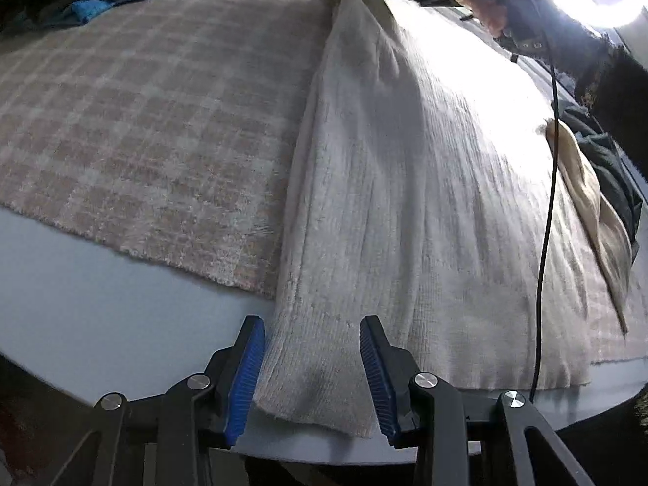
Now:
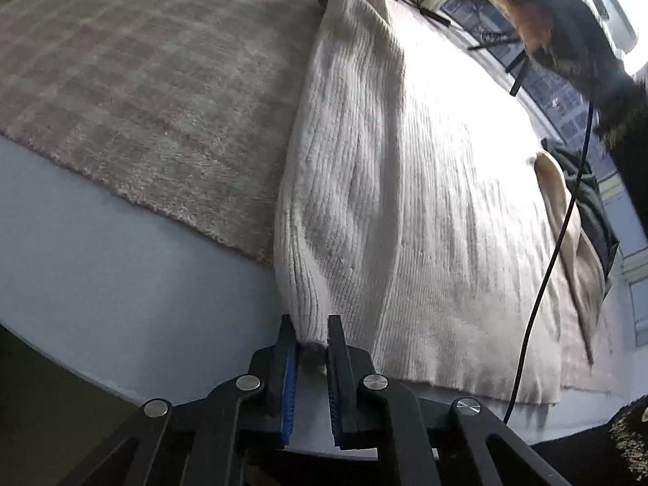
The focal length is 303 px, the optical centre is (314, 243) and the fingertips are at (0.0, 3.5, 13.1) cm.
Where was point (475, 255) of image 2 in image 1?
[486, 248]
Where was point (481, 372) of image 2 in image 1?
[500, 367]
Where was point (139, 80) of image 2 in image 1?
[123, 132]
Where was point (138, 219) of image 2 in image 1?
[141, 272]
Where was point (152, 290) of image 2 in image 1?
[155, 333]
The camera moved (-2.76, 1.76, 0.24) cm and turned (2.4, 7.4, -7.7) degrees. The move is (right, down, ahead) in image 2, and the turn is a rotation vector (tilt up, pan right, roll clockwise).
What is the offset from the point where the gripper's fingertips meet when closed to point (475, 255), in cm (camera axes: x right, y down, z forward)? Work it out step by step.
Match in image 1: (486, 248)
Lens distortion: noticeable, but triangulation still works here
Corrected for the turn = (486, 248) rotated by (-2.4, -7.4, 7.7) degrees = (435, 279)
Parallax in x = 435 - 475 = -40 px
Pixels from centre = 435 - 314 = 121 px
Depth = (focal length * move right - pixels from centre * move ahead) / parallax = (303 * (-2.76) - 121 * 0.24) / (-40) = (-836.28 - 29.04) / (-40) = -865.32 / (-40) = 21.6 cm
Right of the camera: about 12.8 cm
Down from the camera: about 1.0 cm
From the fingertips = (right, down, depth) - fingertips = (12.8, 1.0, 21.6) - (0.0, 3.5, 13.1) = (12.8, -2.5, 8.5) cm
If I closed now, would that point be between the fingertips? no
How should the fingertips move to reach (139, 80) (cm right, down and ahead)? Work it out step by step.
Match in image 1: (123, 132)
Lens distortion: noticeable, but triangulation still works here
Corrected for the turn = (123, 132) rotated by (-2.4, -7.4, 7.7) degrees = (85, 108)
Parallax in x = 85 - 139 = -54 px
Pixels from centre = 85 - 314 = -229 px
Depth = (focal length * move right - pixels from centre * move ahead) / parallax = (303 * (-2.76) - (-229) * 0.24) / (-54) = (-836.28 - (-54.96)) / (-54) = -781.32 / (-54) = 14.5 cm
Right of the camera: about -10.9 cm
Down from the camera: about -10.1 cm
From the fingertips = (right, down, depth) - fingertips = (-10.9, -10.1, 14.5) - (0.0, 3.5, 13.1) = (-10.9, -13.6, 1.4) cm
If I closed now, would that point be between the fingertips? no
